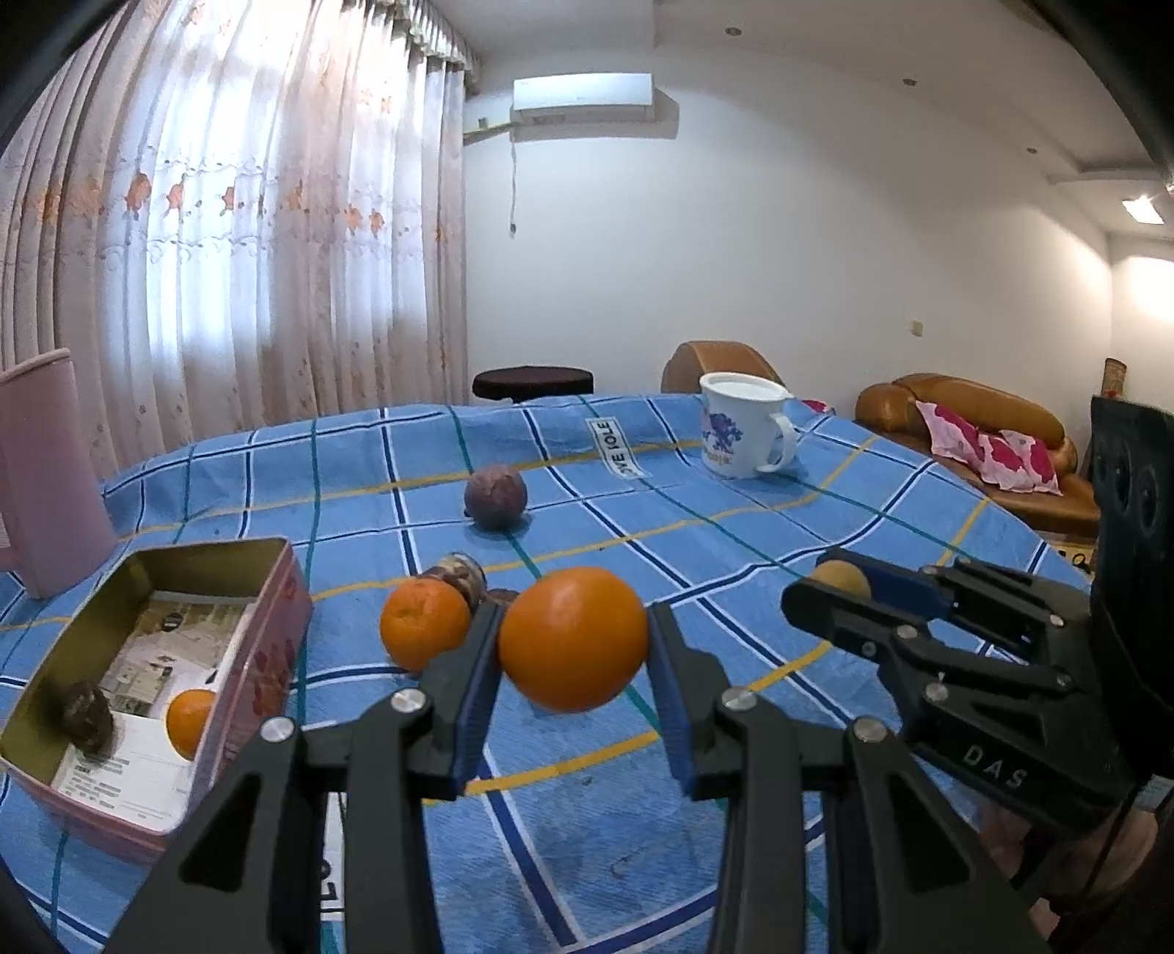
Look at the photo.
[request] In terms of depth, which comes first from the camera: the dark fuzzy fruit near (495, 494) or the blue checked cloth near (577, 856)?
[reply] the blue checked cloth
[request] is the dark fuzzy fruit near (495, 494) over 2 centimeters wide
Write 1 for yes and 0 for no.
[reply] 1
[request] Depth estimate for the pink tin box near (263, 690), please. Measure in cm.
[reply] 15.3 centimeters
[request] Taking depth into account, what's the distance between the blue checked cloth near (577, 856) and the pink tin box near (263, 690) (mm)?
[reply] 150 millimeters
